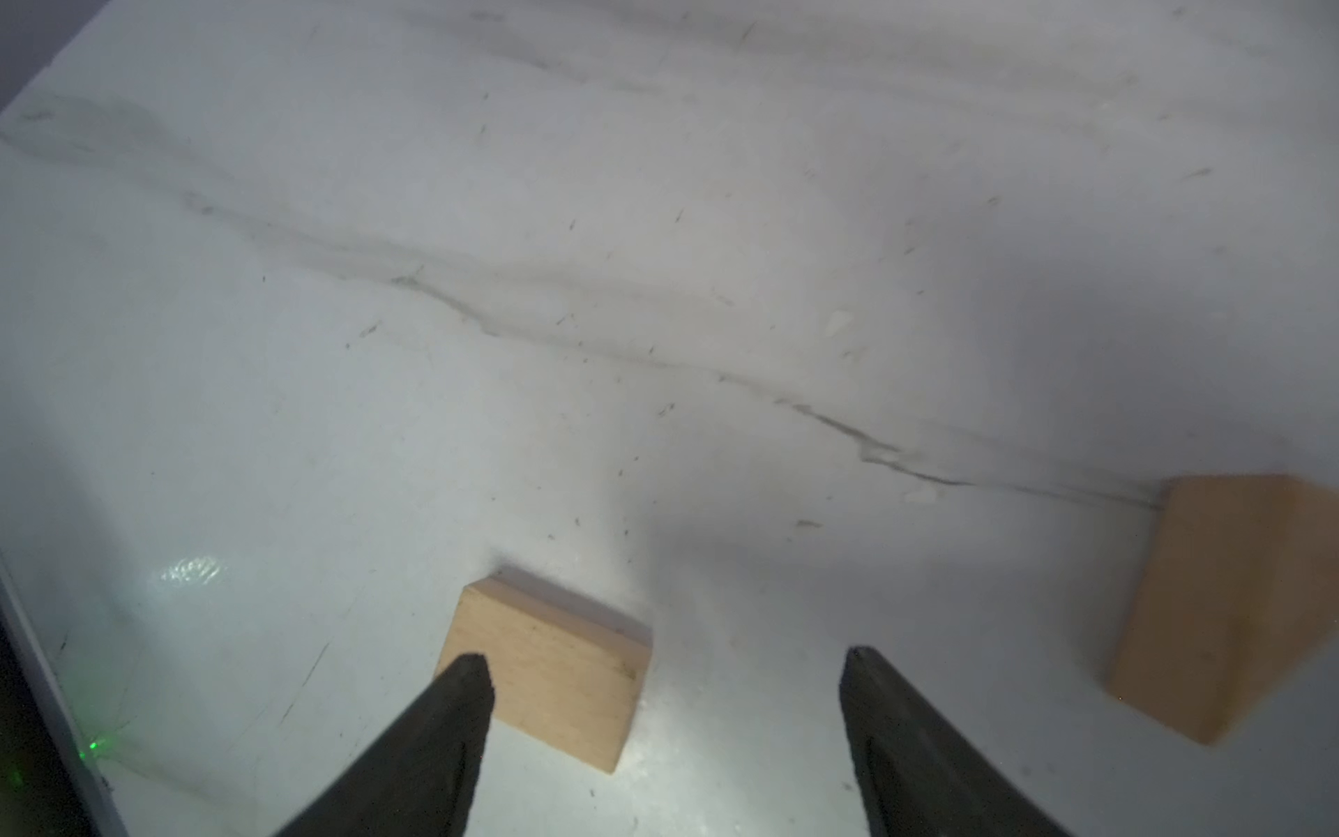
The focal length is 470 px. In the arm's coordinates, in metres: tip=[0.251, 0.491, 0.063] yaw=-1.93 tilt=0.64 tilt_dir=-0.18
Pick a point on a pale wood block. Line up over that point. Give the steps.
Pale wood block: pixel (565, 667)
Where the gripper would land: (686, 616)
Gap right in the image ≈ -0.034 m
Gap up in the image ≈ -0.012 m
Image right, in the arm's axes = (cos(yaw), sin(yaw)) = (cos(-1.93), sin(-1.93)) = (-0.352, -0.936)
Image up, in the arm's axes = (-sin(yaw), cos(yaw)) = (0.936, -0.352)
Move = gap right × image right + gap up × image up = -0.034 × (-0.352, -0.936) + (-0.012) × (0.936, -0.352) = (0.001, 0.036) m
New position = tip + move = (0.251, 0.491) + (0.001, 0.036) = (0.252, 0.527) m
Distance to move = √(0.001² + 0.036²) = 0.036 m
Lined up before the move (within 0.02 m)? 0.036 ≥ 0.02, so no
